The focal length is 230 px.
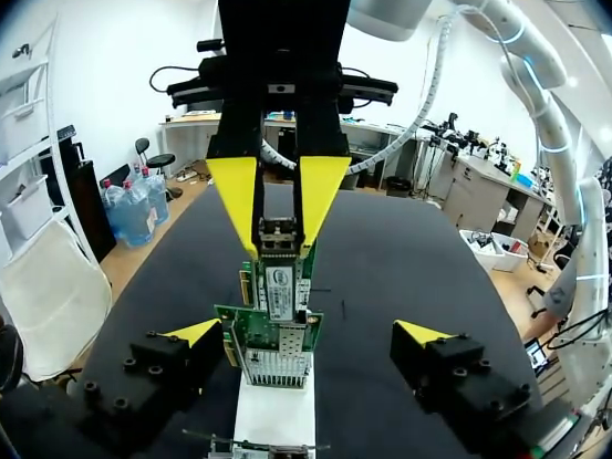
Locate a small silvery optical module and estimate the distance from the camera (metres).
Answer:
(276, 237), 0.111 metres

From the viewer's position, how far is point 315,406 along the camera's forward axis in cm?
19.5

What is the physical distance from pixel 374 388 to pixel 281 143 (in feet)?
7.923

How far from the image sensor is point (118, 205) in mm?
1290

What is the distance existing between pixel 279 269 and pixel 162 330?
251 millimetres

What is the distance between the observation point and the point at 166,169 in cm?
243.0

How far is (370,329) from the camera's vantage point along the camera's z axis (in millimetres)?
285

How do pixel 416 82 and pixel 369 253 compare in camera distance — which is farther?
pixel 416 82

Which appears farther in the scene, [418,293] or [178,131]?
[178,131]

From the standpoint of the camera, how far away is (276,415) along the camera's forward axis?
17.7 cm

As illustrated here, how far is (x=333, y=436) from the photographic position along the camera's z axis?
0.164 metres

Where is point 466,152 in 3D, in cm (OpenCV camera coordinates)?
(144.9, -71.8, 166.2)

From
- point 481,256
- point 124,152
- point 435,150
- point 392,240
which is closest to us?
point 392,240

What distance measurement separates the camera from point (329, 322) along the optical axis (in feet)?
0.958

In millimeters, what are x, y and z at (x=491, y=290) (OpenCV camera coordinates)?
(382, 120, 353)

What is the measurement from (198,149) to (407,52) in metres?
3.104

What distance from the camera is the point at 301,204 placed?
0.118 m

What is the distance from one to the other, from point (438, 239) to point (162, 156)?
2.432 meters
